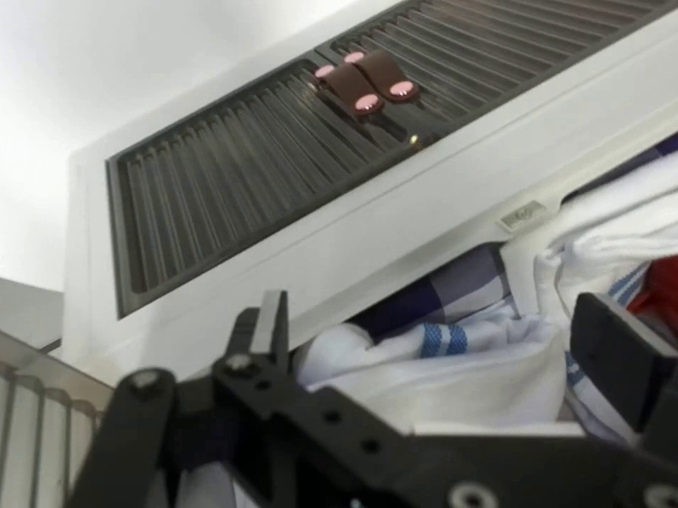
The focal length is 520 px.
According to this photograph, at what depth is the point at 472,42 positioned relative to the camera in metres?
0.369

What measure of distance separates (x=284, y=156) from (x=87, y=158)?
20.5cm

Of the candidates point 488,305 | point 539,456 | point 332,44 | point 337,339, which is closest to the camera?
point 539,456

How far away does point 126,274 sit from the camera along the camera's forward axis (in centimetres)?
31.2

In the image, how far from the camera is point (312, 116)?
374 millimetres

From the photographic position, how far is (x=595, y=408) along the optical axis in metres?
0.305

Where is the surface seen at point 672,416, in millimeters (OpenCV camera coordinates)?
(60, 29, 94)

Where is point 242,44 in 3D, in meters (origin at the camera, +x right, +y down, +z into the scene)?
(-0.084, -0.184, 0.453)

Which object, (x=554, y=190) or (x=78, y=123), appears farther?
(x=78, y=123)

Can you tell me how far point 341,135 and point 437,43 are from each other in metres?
0.115

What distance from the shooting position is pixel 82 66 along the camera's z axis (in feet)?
1.371

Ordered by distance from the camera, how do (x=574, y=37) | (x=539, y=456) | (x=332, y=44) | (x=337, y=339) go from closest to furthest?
(x=539, y=456) < (x=337, y=339) < (x=574, y=37) < (x=332, y=44)

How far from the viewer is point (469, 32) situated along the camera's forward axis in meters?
0.381

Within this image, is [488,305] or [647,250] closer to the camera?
[647,250]

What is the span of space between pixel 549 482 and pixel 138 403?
75mm

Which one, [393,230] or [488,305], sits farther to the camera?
[488,305]

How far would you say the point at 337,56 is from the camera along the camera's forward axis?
0.413m

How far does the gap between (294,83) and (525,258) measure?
242 mm

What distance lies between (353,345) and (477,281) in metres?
0.089

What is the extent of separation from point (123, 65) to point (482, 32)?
287 mm

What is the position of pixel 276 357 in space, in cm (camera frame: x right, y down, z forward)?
(-1.5, 2.5, 12.4)

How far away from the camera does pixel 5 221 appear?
0.463 m

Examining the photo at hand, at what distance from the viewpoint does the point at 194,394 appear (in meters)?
0.110
